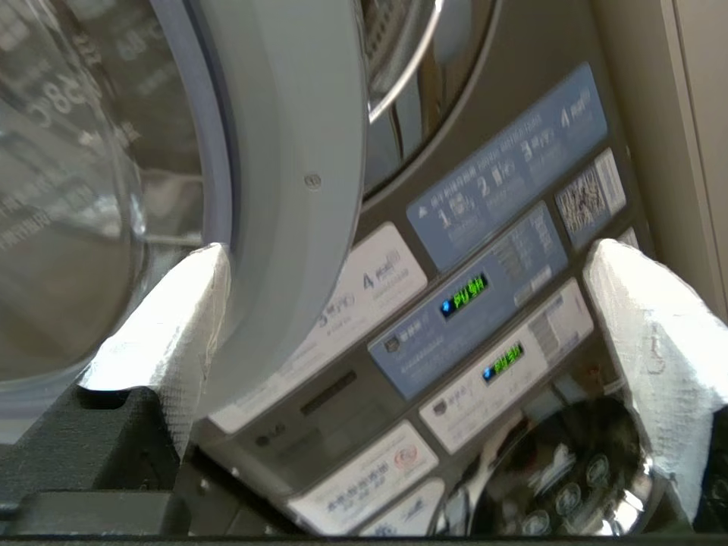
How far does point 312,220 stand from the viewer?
0.838 feet

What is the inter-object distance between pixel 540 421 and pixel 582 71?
1.667 feet

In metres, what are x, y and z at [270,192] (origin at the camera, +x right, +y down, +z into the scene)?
(-0.046, -0.040, 0.245)

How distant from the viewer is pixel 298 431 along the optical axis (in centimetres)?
58.6

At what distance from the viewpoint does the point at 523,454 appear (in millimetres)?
779

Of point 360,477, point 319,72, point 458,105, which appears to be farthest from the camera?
point 360,477

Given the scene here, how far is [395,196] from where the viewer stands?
0.52 m

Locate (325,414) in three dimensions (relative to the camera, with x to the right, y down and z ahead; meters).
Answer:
(-0.046, 0.169, 0.589)

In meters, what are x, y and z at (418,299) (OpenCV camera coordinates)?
(0.064, 0.030, 0.576)

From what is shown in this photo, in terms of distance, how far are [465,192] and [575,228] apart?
0.20 metres

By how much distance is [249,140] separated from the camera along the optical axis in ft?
0.75

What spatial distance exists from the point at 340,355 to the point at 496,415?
0.28 m

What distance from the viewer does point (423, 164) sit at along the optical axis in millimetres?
520

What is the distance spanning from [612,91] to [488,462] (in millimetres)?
545

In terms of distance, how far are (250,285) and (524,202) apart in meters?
0.41

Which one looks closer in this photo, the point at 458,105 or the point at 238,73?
the point at 238,73

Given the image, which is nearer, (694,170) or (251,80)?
(251,80)

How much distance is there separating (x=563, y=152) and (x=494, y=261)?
0.16 meters

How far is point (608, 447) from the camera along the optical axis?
34.61 inches

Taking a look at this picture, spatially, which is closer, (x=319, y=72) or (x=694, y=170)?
(x=319, y=72)

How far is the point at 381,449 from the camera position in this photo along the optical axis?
0.64 m

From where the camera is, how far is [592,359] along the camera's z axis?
2.480 ft

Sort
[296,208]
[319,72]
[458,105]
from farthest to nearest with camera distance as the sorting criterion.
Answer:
[458,105] > [296,208] > [319,72]
